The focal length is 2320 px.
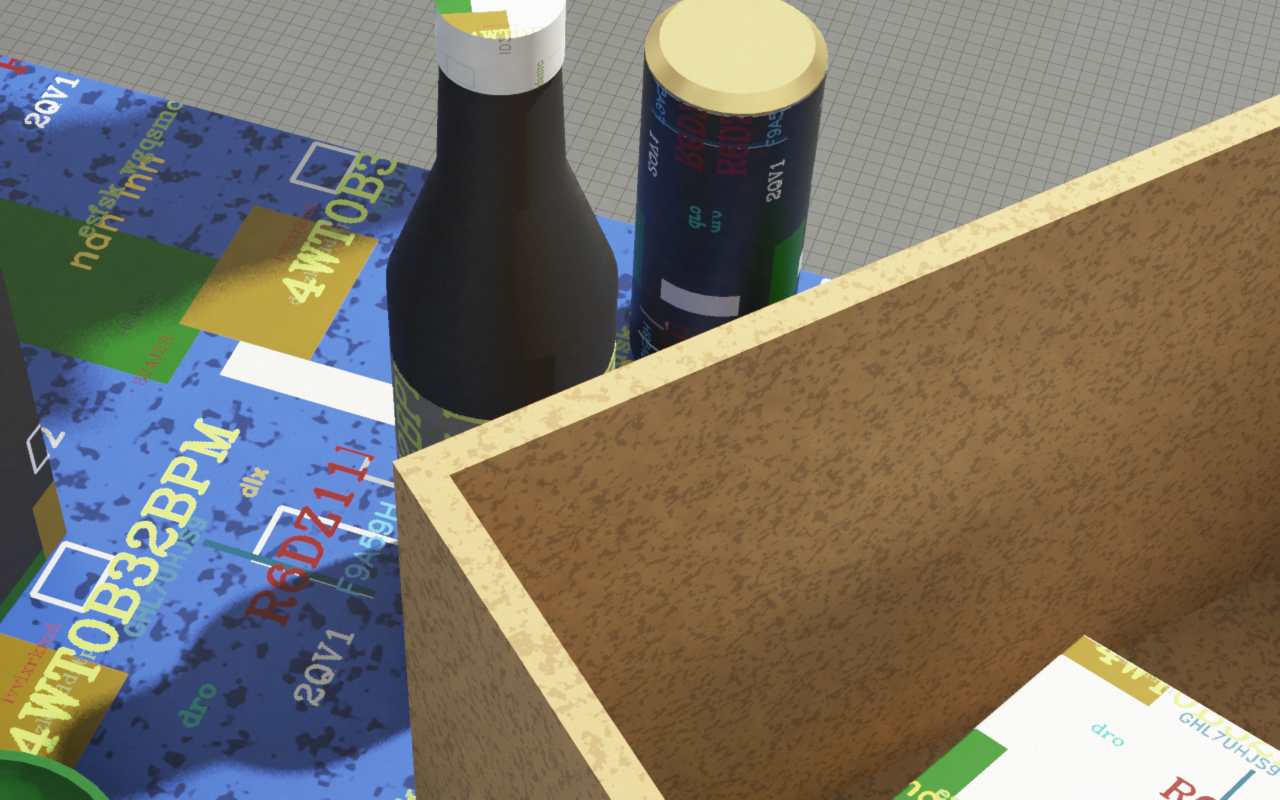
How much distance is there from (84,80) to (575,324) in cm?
33.3

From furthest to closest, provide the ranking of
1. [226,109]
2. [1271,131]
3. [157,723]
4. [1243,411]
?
[226,109] → [157,723] → [1243,411] → [1271,131]

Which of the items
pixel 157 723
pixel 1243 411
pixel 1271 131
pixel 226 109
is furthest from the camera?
pixel 226 109

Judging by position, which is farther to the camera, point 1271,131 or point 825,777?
point 825,777

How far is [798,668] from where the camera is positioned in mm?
592

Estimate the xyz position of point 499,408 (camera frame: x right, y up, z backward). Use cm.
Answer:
(-3.6, -0.2, -59.4)

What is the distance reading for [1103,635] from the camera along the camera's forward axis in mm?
681

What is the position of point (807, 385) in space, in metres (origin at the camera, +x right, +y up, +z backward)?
(0.036, 0.003, -0.499)

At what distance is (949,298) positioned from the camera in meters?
0.504

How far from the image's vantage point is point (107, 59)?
70.39 inches

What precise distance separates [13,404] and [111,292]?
5.10 inches

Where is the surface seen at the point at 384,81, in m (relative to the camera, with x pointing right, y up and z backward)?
(-0.196, 0.244, -1.784)

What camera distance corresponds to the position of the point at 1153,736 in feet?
1.774

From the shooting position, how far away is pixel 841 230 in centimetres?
170.0

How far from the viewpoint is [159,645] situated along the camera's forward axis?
68.7 centimetres

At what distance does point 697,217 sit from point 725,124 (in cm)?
3.9

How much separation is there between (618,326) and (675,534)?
268mm

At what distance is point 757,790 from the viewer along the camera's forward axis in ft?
2.068

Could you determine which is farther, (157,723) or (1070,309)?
(157,723)

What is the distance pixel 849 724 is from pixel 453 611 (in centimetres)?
20.5

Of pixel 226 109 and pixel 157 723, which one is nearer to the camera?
pixel 157 723

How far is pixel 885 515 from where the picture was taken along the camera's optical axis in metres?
0.558

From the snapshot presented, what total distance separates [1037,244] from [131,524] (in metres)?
0.327
